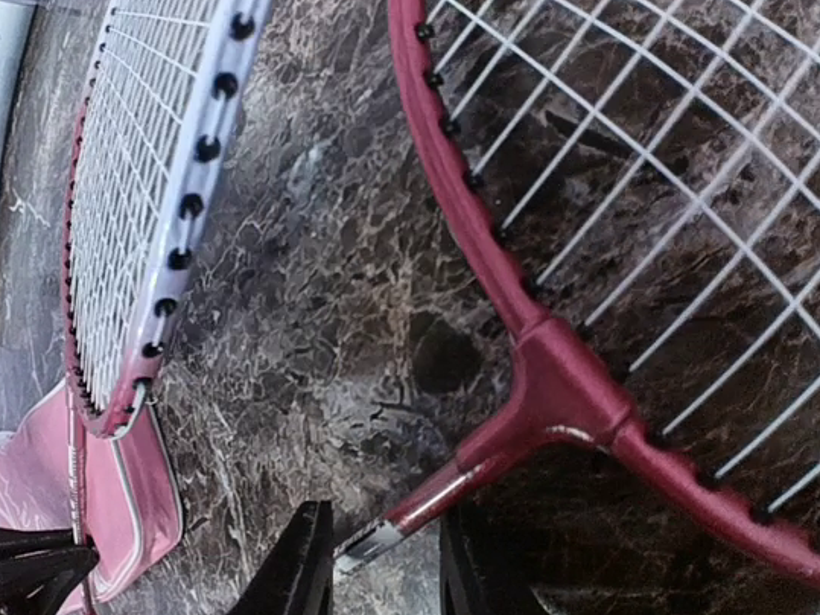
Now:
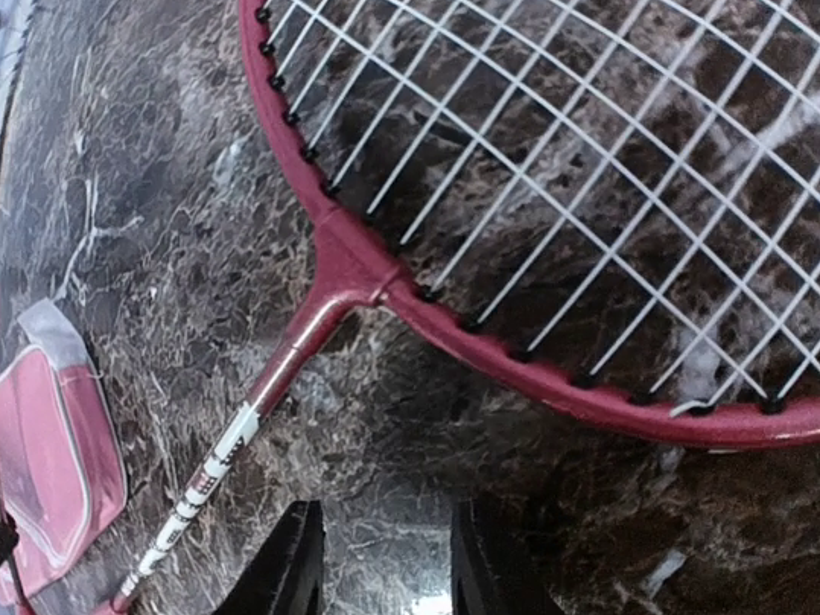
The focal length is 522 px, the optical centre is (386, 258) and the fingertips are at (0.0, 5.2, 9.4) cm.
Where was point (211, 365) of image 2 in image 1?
[288, 400]
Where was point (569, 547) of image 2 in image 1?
[715, 604]
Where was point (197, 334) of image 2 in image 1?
[270, 364]
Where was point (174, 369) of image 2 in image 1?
[241, 401]
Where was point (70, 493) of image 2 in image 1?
[120, 525]
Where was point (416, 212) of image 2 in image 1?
[556, 234]
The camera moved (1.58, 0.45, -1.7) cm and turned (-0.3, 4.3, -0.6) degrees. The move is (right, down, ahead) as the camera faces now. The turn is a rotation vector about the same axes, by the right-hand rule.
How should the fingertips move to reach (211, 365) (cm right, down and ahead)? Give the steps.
Same point in image 1: (288, 400)
Lens distortion: too large to triangulate
Depth by eye ≈ 14.3 cm
Right of the camera ≈ -5.0 cm
Down from the camera ≈ 3.1 cm
Offset = (right, down, depth) - fingertips = (-5.0, 3.1, 14.3) - (0.0, 5.2, 9.4) = (-5.0, -2.1, 4.9) cm
Would closing now pinch that exact spot? no
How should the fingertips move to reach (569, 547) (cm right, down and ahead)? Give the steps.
Same point in image 1: (715, 604)
Lens distortion: too large to triangulate
Depth by eye ≈ 8.4 cm
Right of the camera ≈ 3.4 cm
Down from the camera ≈ 5.4 cm
Offset = (right, down, depth) - fingertips = (3.4, 5.4, 8.4) - (0.0, 5.2, 9.4) = (3.4, 0.2, -1.0) cm
Would closing now pinch that exact spot? maybe
